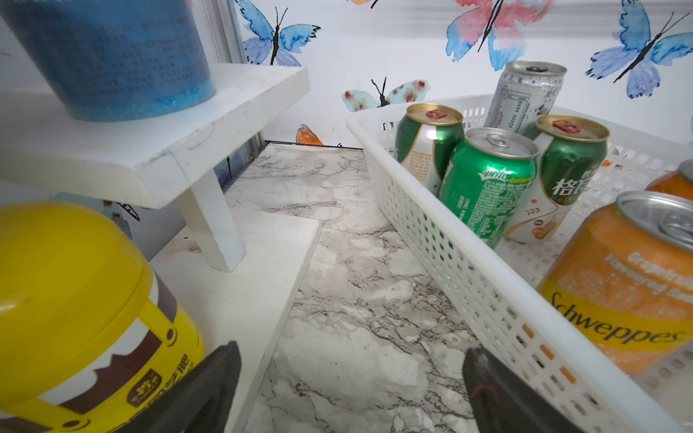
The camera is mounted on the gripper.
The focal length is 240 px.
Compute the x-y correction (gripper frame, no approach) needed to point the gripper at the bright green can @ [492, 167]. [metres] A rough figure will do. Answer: Right: 0.11 m / up: 0.04 m.
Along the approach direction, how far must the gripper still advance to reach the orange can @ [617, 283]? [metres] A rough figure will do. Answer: 0.04 m.
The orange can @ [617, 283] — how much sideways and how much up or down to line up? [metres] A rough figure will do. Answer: Right: 0.14 m / up: 0.00 m.
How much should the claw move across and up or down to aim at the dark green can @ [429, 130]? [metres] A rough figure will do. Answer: Right: 0.07 m / up: 0.06 m.
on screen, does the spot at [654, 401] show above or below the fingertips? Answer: Below.
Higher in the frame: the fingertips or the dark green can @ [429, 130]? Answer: The dark green can @ [429, 130].
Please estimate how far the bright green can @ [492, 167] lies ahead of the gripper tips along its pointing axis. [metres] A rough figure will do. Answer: 0.11 m.
